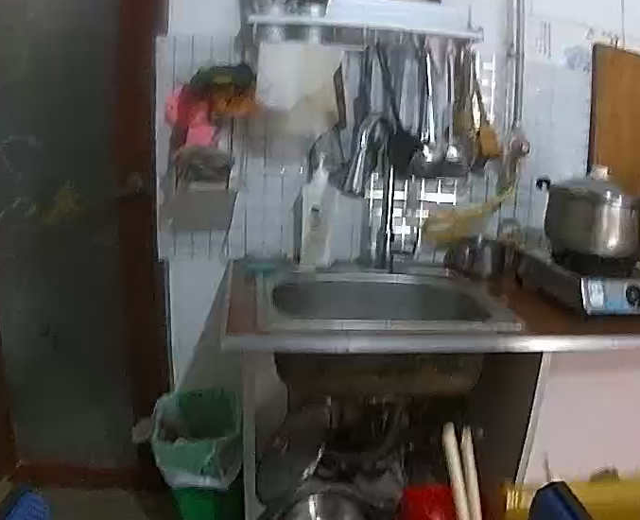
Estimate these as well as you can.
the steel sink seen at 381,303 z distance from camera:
1.24 m
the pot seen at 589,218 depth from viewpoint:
1.23 m
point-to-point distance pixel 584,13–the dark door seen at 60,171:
1.58 m
